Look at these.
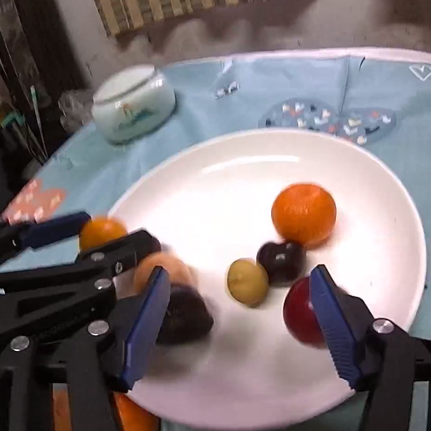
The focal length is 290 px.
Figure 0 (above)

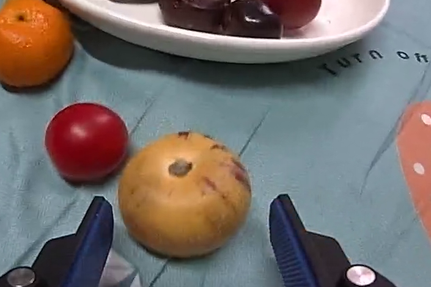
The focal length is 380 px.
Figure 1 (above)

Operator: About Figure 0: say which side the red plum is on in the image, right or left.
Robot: Right
